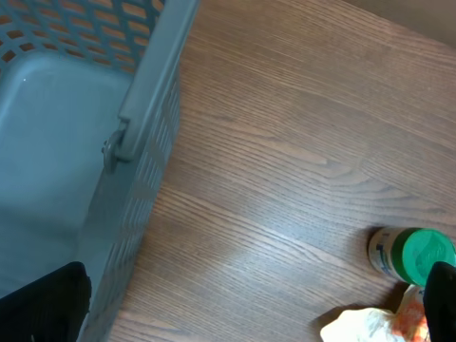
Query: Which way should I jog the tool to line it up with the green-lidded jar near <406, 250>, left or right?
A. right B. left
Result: A.
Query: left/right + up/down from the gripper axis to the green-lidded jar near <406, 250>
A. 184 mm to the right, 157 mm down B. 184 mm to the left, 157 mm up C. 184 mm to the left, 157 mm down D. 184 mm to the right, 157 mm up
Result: A.
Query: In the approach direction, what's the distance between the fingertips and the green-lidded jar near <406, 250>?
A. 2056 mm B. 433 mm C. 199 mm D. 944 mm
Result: C.
